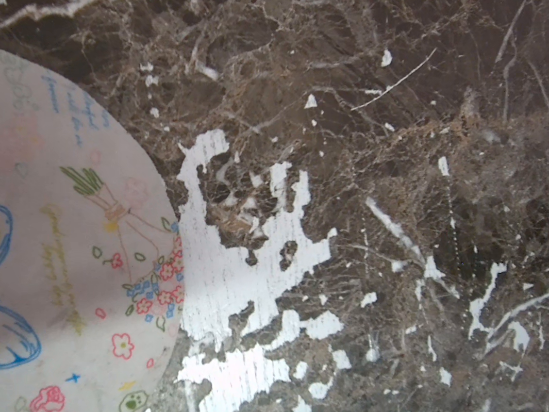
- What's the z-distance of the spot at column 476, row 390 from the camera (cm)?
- Maybe 25.2 centimeters.
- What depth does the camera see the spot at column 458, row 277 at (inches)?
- Roughly 9.5 inches from the viewpoint.
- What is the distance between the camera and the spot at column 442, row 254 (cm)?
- Maybe 23.3 centimeters.
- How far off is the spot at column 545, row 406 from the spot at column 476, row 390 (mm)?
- It comes to 77 millimeters.
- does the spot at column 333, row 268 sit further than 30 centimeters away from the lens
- No.
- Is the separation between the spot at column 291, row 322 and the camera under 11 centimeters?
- No.
